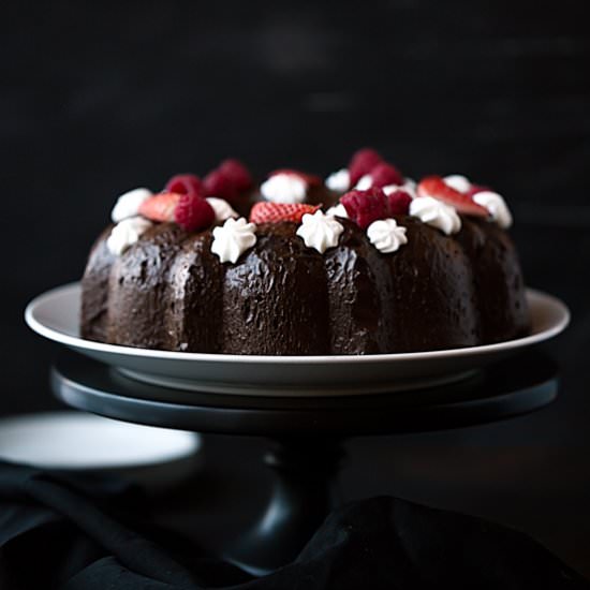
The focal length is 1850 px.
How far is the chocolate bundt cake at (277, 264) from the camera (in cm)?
95.9
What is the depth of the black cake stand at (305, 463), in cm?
94.7
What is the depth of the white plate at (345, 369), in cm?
92.5
